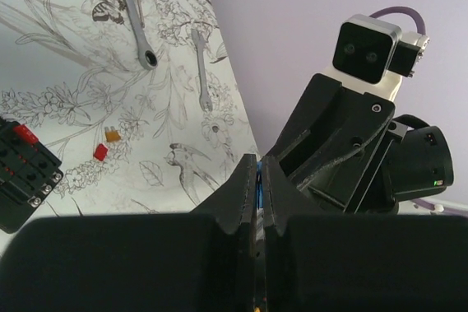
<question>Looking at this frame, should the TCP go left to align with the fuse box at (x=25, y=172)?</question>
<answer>Yes</answer>
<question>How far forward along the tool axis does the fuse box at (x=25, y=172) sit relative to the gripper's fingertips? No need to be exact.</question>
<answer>6 centimeters from the fingertips.</answer>
